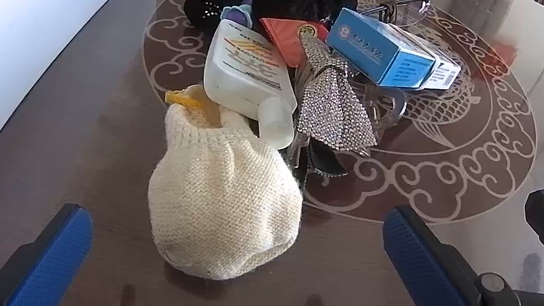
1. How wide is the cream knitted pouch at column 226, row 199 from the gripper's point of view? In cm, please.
6.0 cm
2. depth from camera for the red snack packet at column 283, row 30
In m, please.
0.220 m
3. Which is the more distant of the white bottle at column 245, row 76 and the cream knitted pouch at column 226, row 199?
the white bottle
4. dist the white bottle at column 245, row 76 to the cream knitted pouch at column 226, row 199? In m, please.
0.071 m
